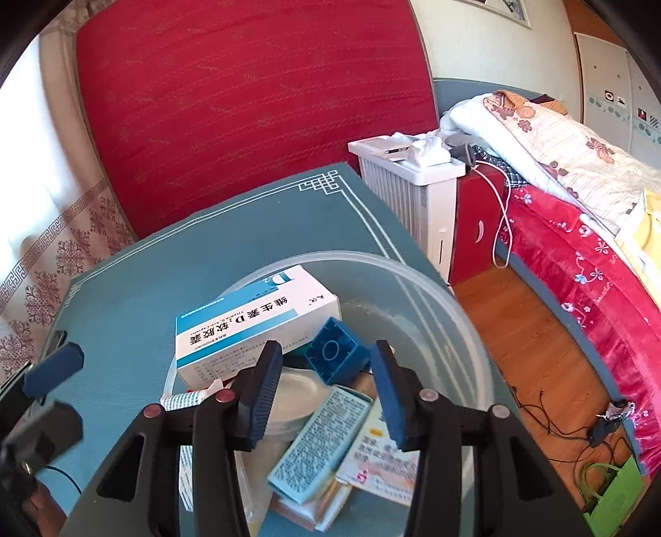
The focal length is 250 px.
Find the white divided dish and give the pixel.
white divided dish not visible
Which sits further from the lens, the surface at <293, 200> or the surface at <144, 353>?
the surface at <293, 200>
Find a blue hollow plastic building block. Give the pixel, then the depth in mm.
<337, 355>, 149 millimetres
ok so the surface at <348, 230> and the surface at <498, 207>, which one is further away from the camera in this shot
the surface at <498, 207>
